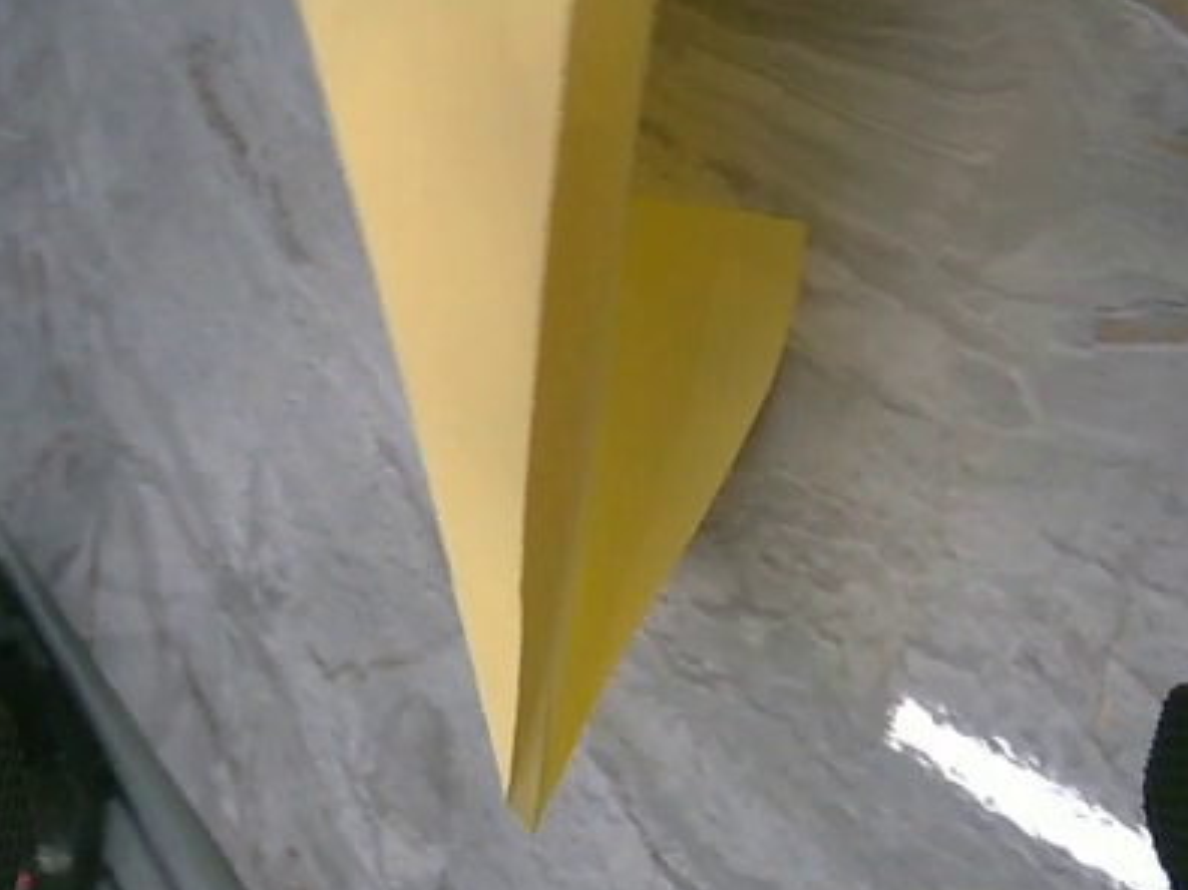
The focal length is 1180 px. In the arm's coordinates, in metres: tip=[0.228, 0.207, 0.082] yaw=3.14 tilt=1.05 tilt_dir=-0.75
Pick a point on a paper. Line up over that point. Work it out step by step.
Paper: at (479, 94)
Where the gripper would land: (1064, 669)
Offset right in the picture: about -0.030 m
Offset up in the picture: about 0.066 m
Picture right, in the arm's axes = (cos(yaw), sin(yaw)) = (cos(3.14), sin(3.14)) = (-1.000, 0.002)
Picture up, in the arm's axes = (-sin(yaw), cos(yaw)) = (-0.002, -1.000)
Move = offset right * picture right + offset up * picture up = -0.030 * (-1.000, 0.002) + 0.066 * (-0.002, -1.000) = (0.030, -0.066) m
Target = tip + move = (0.228, 0.207) + (0.030, -0.066) = (0.258, 0.141) m
Length of the move = sqrt(0.030^2 + (-0.066)^2) = 0.072 m
Lined up before moving (within 0.02 m)? 0.072 >= 0.02, so no
